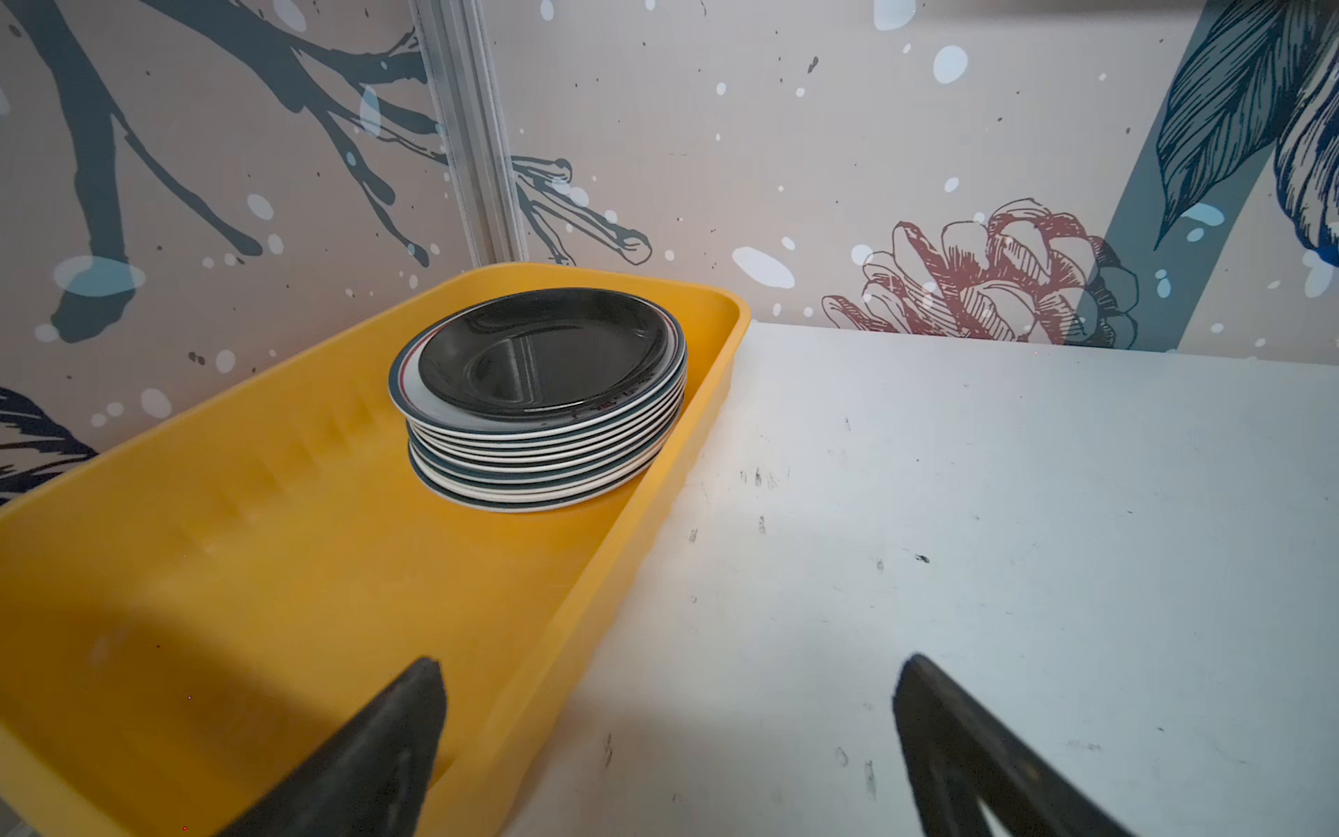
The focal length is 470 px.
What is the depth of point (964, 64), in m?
0.358
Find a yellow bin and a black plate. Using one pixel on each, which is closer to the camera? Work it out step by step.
Yellow bin: pixel (239, 570), depth ≈ 24.7 cm
Black plate: pixel (551, 350), depth ≈ 31.3 cm
Comparison: 24.7 < 31.3
Closer: yellow bin
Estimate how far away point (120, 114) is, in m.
0.221
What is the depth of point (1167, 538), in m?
0.255
